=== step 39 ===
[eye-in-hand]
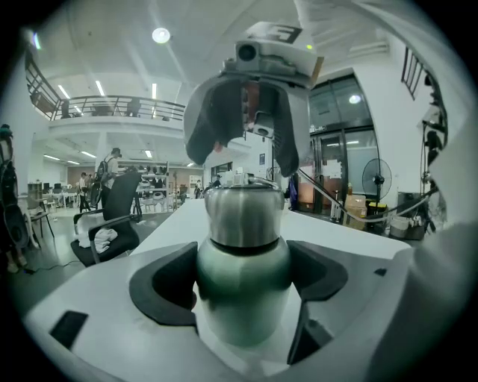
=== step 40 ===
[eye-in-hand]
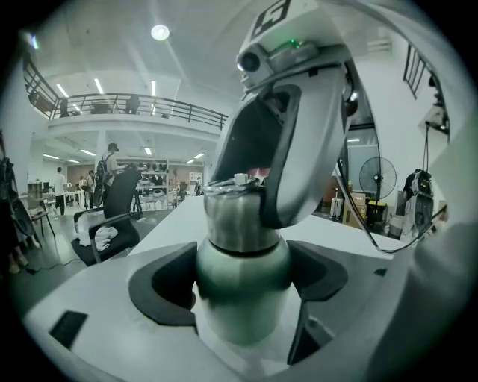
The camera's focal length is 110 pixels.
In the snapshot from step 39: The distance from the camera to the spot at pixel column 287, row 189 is 3.6 metres.
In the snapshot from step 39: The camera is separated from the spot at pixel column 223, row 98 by 0.1 metres.
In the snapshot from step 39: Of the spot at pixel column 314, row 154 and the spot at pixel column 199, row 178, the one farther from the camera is the spot at pixel column 199, row 178.
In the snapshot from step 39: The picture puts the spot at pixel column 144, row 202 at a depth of 2.7 metres.
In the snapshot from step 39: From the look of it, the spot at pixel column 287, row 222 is 0.4 metres from the camera.
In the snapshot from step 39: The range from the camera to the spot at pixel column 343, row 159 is 2.7 metres.
